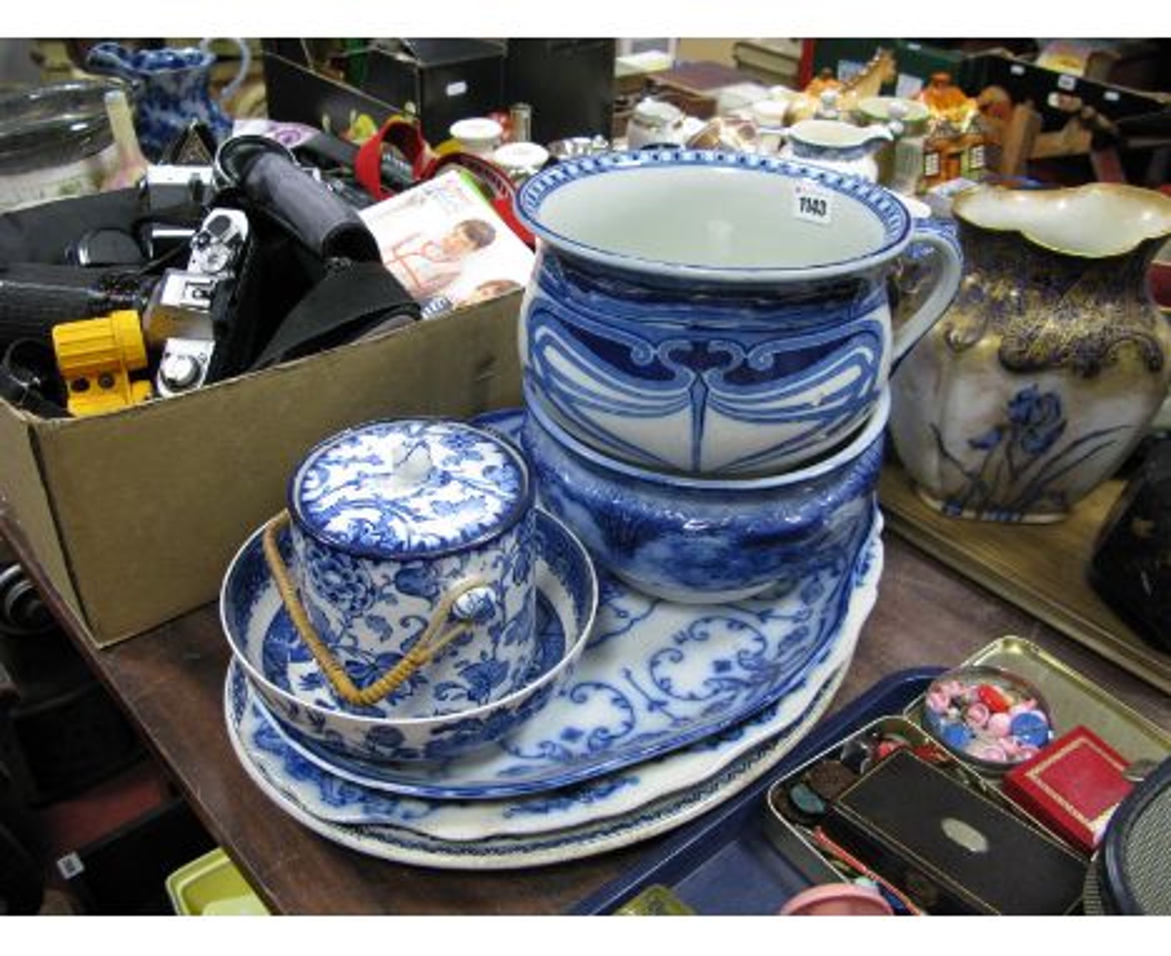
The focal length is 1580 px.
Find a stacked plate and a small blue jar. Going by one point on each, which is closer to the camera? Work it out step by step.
Stacked plate: pixel (589, 739), depth ≈ 90.1 cm
Small blue jar: pixel (419, 556), depth ≈ 81.0 cm
Comparison: 81.0 < 90.1
Closer: small blue jar
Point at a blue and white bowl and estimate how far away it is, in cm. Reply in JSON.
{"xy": [719, 306], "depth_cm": 86.1}
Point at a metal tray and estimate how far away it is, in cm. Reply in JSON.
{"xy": [739, 829], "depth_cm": 90.4}
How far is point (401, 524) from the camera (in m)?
0.825
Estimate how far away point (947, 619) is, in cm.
105.8
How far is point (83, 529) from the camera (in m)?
0.948
